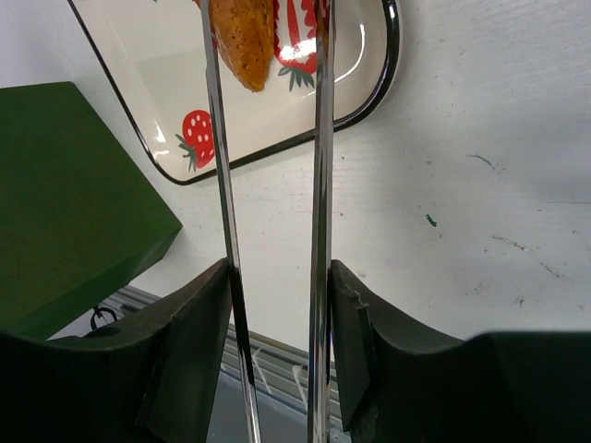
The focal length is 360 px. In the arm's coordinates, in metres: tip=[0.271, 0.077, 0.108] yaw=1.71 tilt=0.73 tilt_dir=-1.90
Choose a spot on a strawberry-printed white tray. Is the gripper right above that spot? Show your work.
Strawberry-printed white tray: pixel (146, 41)
Where the gripper would land: (387, 186)
Gap right in the picture ≈ -0.216 m
Gap up in the picture ≈ 0.062 m
Picture right, in the arm's axes = (cos(yaw), sin(yaw)) = (cos(1.71), sin(1.71)) = (-0.139, 0.990)
Picture up, in the arm's axes = (-sin(yaw), cos(yaw)) = (-0.990, -0.139)
Move = gap right × picture right + gap up × picture up = -0.216 × (-0.139, 0.990) + 0.062 × (-0.990, -0.139) = (-0.031, -0.222) m
Goal = tip + move = (0.271, 0.077) + (-0.031, -0.222) = (0.240, -0.145) m
Length of the move = √((-0.031)² + (-0.222)²) = 0.224 m
Lined up (within 0.02 m)? 0.224 ≥ 0.02, so no
